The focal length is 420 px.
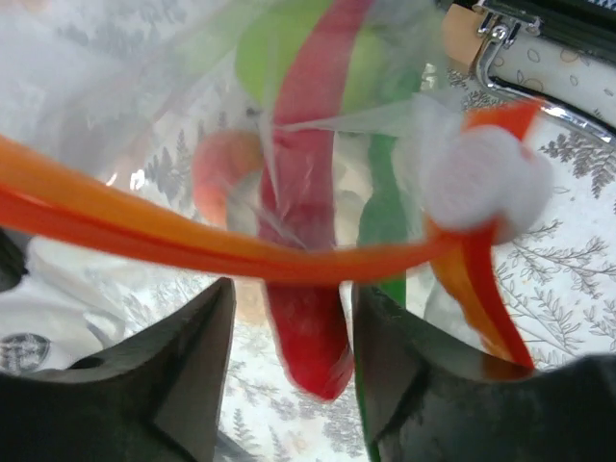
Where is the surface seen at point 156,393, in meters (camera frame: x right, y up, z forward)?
(-0.025, -0.027, 0.067)

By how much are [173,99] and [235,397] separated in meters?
0.239

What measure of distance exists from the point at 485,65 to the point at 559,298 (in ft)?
0.462

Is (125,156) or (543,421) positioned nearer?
(543,421)

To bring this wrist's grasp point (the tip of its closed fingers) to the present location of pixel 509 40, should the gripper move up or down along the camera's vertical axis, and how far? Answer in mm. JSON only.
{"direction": "up", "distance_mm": 116}

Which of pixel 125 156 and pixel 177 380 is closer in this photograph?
pixel 177 380

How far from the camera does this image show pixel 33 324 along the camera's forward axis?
1.234 ft

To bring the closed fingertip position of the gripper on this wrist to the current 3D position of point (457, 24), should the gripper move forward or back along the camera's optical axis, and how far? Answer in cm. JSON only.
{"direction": "forward", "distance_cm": 7.7}

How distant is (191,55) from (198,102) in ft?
0.117

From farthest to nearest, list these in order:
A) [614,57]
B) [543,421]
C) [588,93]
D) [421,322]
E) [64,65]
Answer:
[64,65] > [588,93] > [614,57] > [421,322] > [543,421]

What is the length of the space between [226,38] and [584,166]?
0.245 meters

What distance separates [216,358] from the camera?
11.4cm

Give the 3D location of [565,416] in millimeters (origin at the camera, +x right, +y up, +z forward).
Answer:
(23, -16, 37)

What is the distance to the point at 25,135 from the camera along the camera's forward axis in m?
0.374

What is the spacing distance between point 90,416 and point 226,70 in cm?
29.0

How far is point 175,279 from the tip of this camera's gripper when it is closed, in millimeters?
212

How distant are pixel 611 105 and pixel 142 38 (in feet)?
1.047

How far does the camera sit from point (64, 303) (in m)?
0.374

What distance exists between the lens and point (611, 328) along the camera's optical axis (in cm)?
23.9

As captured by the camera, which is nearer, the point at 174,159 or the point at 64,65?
the point at 174,159

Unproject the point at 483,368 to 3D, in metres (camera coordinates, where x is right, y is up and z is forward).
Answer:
(0.029, -0.023, 0.069)

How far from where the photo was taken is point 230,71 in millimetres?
300

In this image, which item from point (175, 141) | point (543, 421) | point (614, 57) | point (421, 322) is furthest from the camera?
point (175, 141)

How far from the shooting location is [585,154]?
0.235 metres

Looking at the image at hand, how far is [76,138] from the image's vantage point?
0.354m

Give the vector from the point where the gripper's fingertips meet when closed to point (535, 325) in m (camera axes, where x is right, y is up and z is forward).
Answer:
(0.142, -0.037, 0.102)

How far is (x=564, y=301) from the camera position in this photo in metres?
0.245
